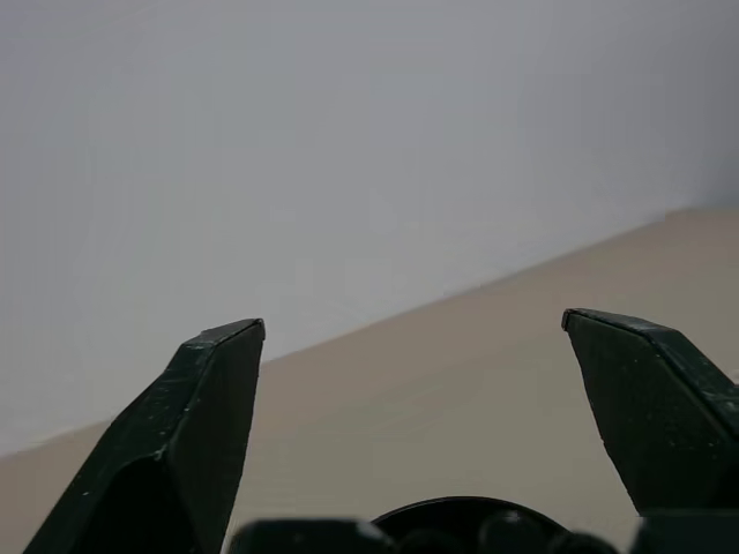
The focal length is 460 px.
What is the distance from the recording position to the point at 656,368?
7.1 centimetres

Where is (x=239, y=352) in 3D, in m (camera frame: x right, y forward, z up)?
(-0.025, 0.087, -0.014)

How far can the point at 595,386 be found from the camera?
3.57 inches

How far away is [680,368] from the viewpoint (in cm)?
6.7

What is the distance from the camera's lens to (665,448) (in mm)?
69

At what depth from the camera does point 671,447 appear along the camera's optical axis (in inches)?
2.67

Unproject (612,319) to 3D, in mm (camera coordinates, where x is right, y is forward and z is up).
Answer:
(46, 87, -8)

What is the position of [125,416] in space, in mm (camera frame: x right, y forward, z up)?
(-35, 64, -20)

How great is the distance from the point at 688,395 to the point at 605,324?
0.077 feet

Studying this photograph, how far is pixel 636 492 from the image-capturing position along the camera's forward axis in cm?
7.7

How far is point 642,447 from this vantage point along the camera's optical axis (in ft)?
0.246

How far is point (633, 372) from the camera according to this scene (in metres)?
0.077

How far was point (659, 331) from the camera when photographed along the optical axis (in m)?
0.075
